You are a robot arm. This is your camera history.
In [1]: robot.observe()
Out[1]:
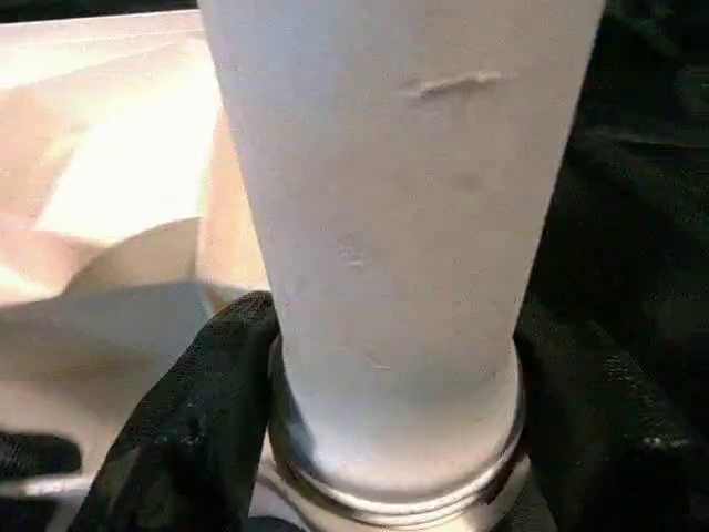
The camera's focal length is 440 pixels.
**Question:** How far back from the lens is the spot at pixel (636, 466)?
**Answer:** 5.8 cm

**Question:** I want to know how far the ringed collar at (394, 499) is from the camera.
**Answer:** 8.0 cm

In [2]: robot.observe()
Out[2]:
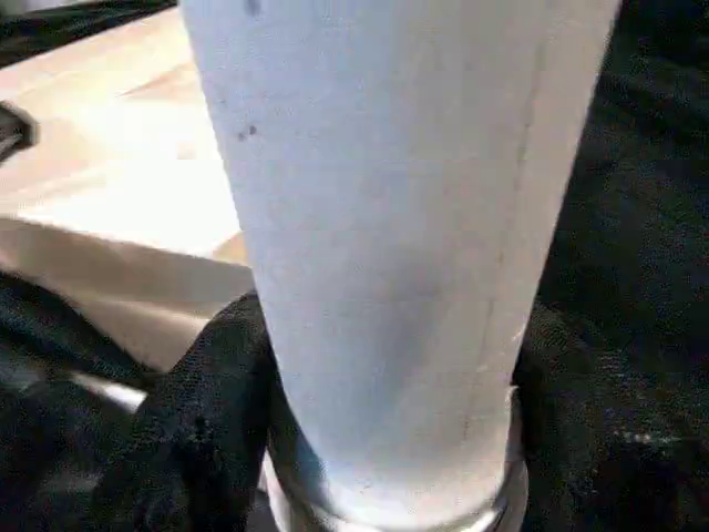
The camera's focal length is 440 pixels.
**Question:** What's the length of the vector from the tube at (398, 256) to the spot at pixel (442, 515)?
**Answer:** 5.7 cm

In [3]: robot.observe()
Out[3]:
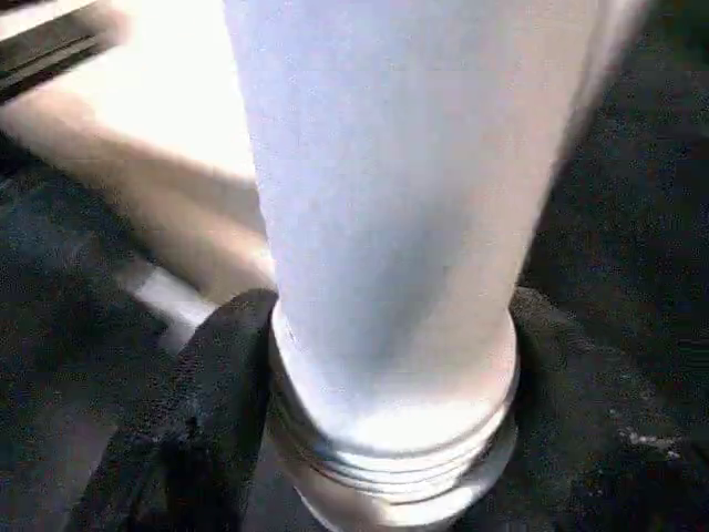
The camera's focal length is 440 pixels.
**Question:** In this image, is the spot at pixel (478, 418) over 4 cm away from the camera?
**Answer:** yes

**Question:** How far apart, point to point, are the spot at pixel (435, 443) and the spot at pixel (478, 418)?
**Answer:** 0.8 cm

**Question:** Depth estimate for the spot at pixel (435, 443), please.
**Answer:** 7.6 cm

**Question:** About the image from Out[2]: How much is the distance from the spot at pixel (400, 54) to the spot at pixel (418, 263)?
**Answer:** 2.3 cm

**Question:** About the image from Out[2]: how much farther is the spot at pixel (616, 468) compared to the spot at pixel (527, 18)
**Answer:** 2.1 cm

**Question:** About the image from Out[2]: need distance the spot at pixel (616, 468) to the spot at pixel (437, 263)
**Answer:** 4.0 cm

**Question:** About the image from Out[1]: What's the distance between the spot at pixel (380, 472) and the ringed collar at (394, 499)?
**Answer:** 0.6 cm

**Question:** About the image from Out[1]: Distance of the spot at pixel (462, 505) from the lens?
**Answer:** 8.2 cm

